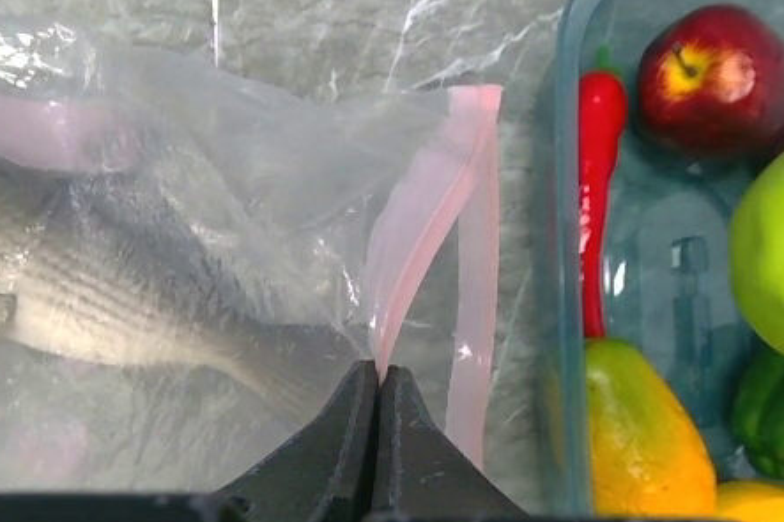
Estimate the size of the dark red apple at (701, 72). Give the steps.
True span ≈ 7.8 cm
Edge pixels: (663, 34), (773, 144)
Span in the image = √((773 − 663)² + (144 − 34)²) = 156 px
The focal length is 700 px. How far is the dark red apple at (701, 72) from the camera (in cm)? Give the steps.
Depth = focal length × true span ÷ span in the image = 700 × 7.8 ÷ 156 = 35.0 cm
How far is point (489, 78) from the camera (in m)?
0.354
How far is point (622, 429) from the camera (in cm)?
29.7
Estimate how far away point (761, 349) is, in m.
0.383
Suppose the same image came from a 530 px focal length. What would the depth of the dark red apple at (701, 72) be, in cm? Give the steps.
Depth = focal length × true span ÷ span in the image = 530 × 7.8 ÷ 156 = 26.5 cm
